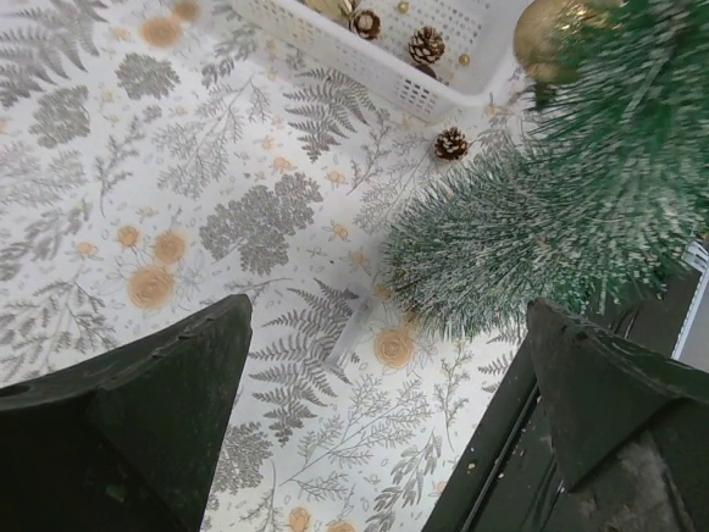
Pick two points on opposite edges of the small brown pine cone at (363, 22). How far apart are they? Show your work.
Actual size ≈ 3.5 cm
Edge pixels: (355, 14), (376, 35)
Size in pixels = √((376 − 355)² + (35 − 14)²) = 30 px
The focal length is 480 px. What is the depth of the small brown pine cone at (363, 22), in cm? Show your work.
Distance from the camera = focal length × actual size / size in pixels = 480 × 3.5 / 30 = 56.0 cm
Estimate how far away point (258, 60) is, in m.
0.540
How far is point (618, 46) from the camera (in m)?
0.119
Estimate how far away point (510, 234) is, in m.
0.242
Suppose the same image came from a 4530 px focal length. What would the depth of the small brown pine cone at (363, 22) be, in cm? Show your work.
Distance from the camera = focal length × actual size / size in pixels = 4530 × 3.5 / 30 = 528.5 cm
